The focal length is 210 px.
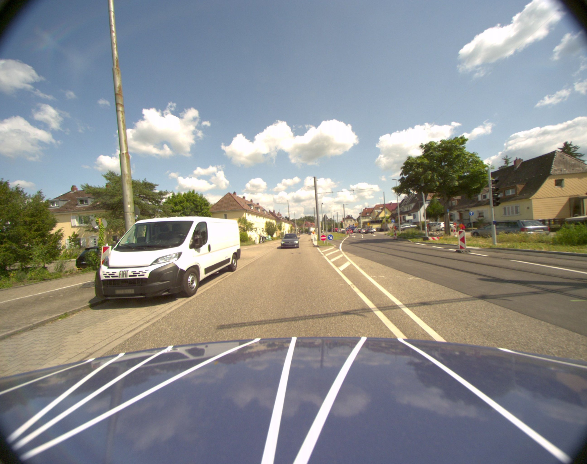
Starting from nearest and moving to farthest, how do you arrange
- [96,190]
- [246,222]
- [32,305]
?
[32,305] → [96,190] → [246,222]

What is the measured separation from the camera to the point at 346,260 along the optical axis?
11.7 m

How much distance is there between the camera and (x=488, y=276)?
22.6 feet

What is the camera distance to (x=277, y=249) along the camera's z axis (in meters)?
20.1

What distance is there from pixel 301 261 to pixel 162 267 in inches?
320

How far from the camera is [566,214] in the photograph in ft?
82.8

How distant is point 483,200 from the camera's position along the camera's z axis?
34.0m

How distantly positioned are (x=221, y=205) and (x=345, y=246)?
2766 cm

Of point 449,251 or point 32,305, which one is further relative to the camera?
point 449,251

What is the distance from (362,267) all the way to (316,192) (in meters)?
23.9

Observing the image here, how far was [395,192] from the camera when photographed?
83.5 ft

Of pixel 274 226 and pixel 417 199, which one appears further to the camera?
pixel 417 199

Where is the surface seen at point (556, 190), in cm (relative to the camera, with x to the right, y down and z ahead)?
(3212, -533, 2531)

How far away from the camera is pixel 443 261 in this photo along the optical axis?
32.6ft

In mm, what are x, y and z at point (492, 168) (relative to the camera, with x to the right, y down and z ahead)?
(17206, -5656, 17887)

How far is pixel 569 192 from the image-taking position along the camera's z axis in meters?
25.1

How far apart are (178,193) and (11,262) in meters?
31.6

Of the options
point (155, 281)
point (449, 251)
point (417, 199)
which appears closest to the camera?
point (155, 281)

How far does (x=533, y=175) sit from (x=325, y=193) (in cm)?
2774

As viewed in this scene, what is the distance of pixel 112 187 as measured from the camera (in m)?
26.0

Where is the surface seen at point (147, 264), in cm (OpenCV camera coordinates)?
(-328, 66, 460)

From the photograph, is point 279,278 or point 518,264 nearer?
point 279,278

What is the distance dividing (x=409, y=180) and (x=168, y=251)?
24436mm
